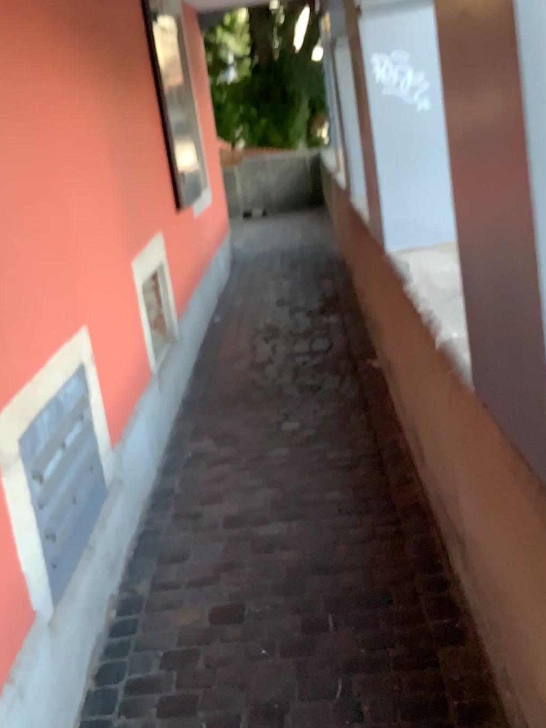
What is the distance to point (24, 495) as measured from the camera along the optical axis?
1.95 meters

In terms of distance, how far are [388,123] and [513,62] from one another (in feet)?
7.55

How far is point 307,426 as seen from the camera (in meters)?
3.61

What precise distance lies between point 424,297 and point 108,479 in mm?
1178

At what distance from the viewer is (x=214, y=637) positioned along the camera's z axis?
2289 mm

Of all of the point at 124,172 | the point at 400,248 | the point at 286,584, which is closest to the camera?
the point at 286,584

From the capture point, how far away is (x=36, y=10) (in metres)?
2.54

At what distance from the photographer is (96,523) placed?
2.57 meters

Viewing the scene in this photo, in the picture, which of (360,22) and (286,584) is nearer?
(286,584)

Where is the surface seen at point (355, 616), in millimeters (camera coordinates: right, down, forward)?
(217, 661, 2297)

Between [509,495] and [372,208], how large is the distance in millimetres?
2033

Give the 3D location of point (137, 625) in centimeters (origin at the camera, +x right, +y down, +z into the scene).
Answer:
(-37, 71, 238)

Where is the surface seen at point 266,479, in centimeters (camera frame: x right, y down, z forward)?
(-2, 42, 317)

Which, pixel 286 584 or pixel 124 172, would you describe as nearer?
pixel 286 584

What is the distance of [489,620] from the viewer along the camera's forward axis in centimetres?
200

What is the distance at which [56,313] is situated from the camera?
2.39m

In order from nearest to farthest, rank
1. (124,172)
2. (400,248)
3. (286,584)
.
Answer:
1. (286,584)
2. (400,248)
3. (124,172)

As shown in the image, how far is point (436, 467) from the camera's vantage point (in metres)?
2.74

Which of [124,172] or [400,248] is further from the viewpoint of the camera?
[124,172]

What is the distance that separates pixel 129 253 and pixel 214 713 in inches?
76.8

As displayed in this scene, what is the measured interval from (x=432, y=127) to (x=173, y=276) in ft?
6.23

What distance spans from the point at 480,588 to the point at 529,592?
64cm

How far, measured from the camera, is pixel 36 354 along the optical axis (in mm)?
2186
